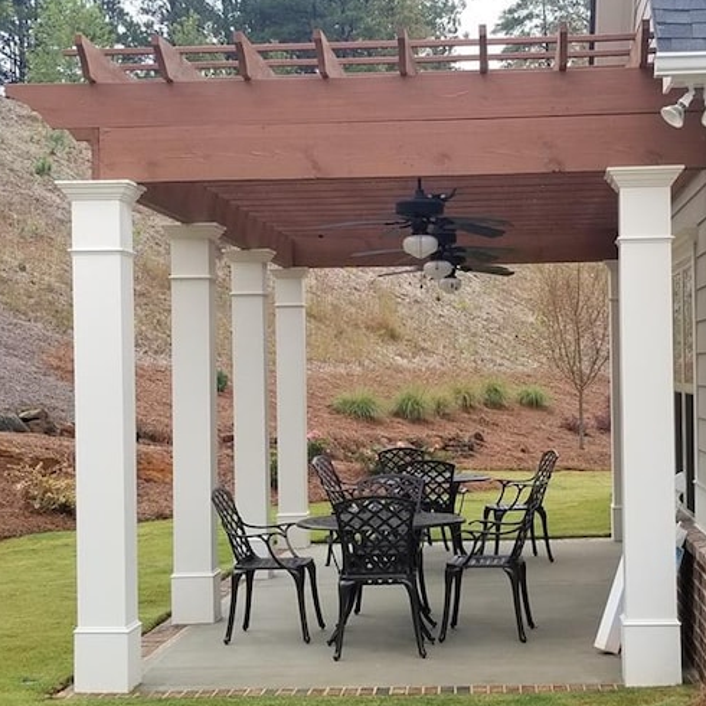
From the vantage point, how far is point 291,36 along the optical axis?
1272 inches

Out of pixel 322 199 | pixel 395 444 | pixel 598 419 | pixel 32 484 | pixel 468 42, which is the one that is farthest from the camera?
pixel 598 419

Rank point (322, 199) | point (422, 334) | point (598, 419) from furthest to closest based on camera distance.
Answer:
1. point (422, 334)
2. point (598, 419)
3. point (322, 199)

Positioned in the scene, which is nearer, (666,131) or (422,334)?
(666,131)

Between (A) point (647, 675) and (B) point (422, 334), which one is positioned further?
(B) point (422, 334)

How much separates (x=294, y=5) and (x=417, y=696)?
2914cm

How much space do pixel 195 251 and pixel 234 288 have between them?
1822 millimetres

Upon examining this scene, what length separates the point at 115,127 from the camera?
5.67 m

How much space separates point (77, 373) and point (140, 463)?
9.52 meters

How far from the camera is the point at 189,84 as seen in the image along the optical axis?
562 cm

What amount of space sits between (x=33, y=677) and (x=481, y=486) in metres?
12.1

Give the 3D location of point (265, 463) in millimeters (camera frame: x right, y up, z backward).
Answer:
(-730, -924, -9051)

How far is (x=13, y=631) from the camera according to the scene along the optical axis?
714cm

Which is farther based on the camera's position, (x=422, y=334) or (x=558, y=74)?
(x=422, y=334)

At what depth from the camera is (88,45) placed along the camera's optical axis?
5452 millimetres

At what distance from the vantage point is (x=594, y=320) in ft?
68.8

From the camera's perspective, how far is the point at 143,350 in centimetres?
2178

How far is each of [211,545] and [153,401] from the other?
467 inches

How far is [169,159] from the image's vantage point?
5674 millimetres

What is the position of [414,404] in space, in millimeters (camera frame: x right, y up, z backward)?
(1193, -997, -21019)

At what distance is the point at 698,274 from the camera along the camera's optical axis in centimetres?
609

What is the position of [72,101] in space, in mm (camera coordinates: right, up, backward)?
(-1442, 1293, -5657)

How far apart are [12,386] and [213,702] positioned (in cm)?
1246
